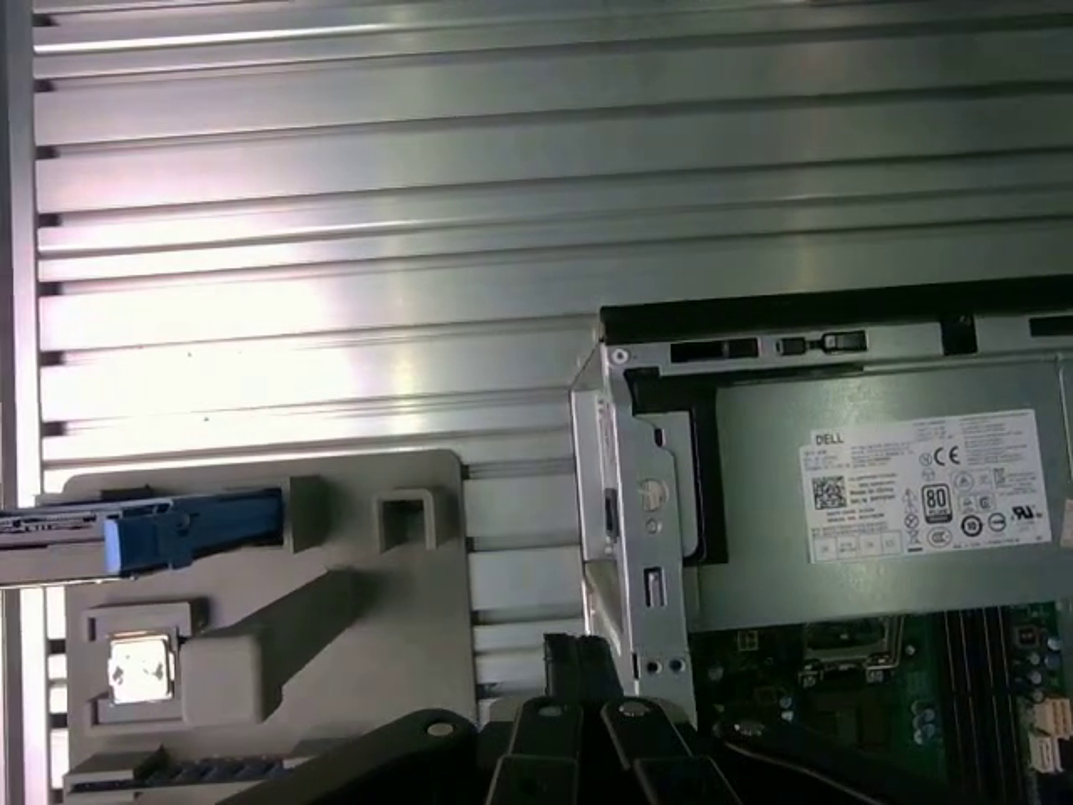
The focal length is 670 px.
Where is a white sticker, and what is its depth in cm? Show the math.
Pixel: (872, 503)
Edges: (918, 420), (931, 554)
Size in the image = sqrt((931 - 918)^2 + (554 - 420)^2) = 135 px
Actual size ≈ 4.2 cm
Depth = focal length * actual size / size in the image = 670 * 4.2 / 135 = 20.8 cm
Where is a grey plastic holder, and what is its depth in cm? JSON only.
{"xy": [304, 654], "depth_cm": 27.2}
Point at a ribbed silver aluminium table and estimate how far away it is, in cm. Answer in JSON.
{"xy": [505, 252], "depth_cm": 37.4}
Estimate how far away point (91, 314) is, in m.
0.37
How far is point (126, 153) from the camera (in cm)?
37.6
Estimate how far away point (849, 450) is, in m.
0.21
